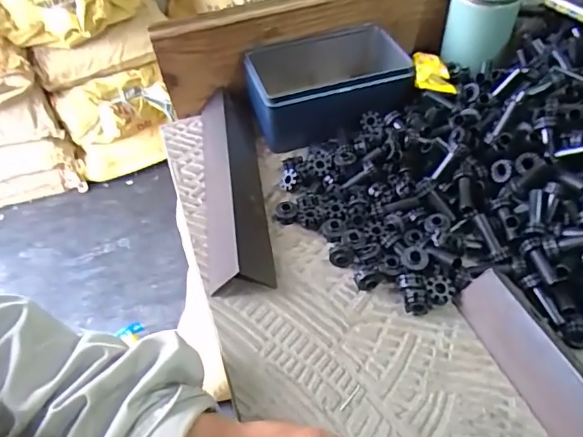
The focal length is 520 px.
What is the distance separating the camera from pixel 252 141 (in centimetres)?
50.9

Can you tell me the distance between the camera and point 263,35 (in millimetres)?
512

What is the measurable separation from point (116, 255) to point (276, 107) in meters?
1.219

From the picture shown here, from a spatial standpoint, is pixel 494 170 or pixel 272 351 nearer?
pixel 272 351

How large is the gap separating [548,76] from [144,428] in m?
0.409

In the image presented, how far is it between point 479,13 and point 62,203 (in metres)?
1.589

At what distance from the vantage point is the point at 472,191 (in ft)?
1.367

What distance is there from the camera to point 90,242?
1.624m

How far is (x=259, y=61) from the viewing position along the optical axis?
53.5 centimetres

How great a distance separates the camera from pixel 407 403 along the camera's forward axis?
1.049 feet

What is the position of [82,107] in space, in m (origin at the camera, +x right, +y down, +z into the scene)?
(-0.667, -0.354, 1.643)

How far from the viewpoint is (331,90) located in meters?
0.469

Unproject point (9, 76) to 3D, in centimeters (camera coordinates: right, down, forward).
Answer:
(-80.3, -40.4, 146.6)

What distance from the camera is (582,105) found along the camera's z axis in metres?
0.401

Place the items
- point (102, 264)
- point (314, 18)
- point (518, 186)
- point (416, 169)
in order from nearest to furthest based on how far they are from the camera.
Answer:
point (518, 186) < point (416, 169) < point (314, 18) < point (102, 264)

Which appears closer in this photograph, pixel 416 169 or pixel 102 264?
pixel 416 169

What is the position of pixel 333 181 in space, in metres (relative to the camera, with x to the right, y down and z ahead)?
(0.036, -0.031, 0.442)

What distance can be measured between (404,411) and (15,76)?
1533 millimetres

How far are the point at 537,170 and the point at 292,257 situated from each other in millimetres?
193

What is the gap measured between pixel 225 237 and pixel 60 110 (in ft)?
4.809

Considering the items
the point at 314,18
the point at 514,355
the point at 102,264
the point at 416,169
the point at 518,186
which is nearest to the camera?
the point at 514,355

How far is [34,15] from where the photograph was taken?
4.730 feet
